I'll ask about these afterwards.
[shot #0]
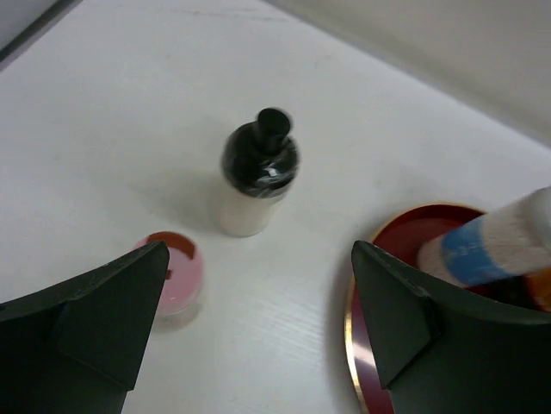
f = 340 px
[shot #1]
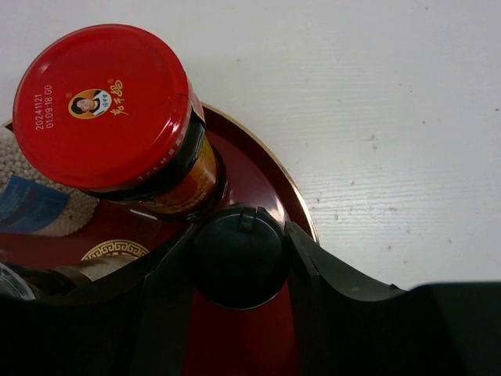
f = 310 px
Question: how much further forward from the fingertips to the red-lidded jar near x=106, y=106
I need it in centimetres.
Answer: 1.3

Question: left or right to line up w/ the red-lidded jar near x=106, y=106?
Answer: left

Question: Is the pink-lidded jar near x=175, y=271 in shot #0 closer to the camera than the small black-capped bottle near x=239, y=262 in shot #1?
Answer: no

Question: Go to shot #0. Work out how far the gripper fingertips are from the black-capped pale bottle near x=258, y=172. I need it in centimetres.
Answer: 10.2

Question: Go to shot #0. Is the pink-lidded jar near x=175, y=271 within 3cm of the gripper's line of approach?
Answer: no

